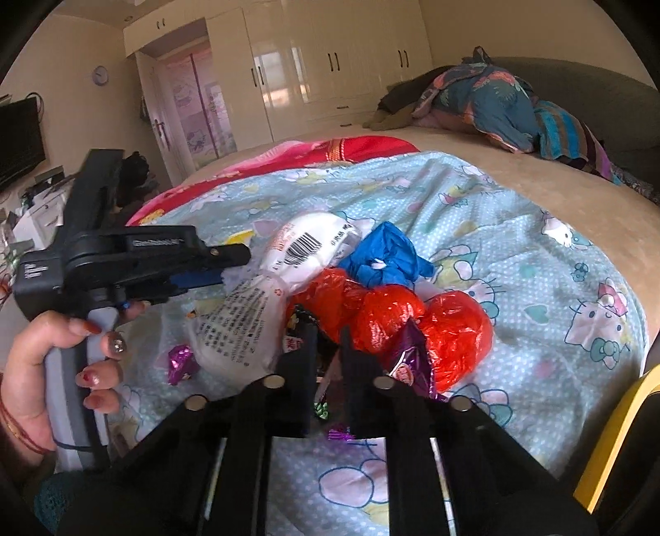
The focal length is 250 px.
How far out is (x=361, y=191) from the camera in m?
0.41

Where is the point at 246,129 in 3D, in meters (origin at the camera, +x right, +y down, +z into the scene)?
(-0.850, -1.463, 2.236)

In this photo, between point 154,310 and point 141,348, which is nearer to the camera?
point 141,348

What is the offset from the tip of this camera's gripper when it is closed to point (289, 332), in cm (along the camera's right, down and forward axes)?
(-2.6, 0.3, 2.9)

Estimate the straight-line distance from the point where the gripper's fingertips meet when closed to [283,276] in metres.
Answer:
0.07

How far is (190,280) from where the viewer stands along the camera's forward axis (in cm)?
18.9

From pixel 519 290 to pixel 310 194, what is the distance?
1.106 ft

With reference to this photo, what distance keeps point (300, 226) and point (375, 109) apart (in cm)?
278.0

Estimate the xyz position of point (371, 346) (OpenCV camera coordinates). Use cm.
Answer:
(2.4, 4.3, 13.9)

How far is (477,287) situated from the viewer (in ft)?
0.69

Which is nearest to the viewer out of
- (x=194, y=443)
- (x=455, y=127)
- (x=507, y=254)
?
(x=194, y=443)

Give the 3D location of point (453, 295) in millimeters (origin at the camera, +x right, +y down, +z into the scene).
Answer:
(84, 17, 155)

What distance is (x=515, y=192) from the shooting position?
325 mm

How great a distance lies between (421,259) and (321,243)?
0.08 meters

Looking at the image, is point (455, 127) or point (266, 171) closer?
point (266, 171)

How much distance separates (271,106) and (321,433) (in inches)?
107.88

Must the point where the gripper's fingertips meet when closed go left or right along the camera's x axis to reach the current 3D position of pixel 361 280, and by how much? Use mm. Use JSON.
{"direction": "right", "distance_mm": 24}

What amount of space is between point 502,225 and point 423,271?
16.0 cm

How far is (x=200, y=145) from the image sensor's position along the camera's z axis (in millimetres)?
2899

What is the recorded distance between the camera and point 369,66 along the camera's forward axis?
201.3cm

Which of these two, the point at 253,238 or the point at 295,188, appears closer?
the point at 253,238

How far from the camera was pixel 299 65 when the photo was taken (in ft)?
6.30

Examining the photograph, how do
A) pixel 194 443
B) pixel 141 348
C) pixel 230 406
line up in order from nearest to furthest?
pixel 194 443, pixel 230 406, pixel 141 348

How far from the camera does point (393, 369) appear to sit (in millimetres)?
123

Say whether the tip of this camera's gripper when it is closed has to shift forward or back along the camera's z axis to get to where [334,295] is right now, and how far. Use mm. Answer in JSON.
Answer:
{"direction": "forward", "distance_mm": 37}

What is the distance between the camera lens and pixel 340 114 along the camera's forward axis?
231.3cm

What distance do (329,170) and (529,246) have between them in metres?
0.40
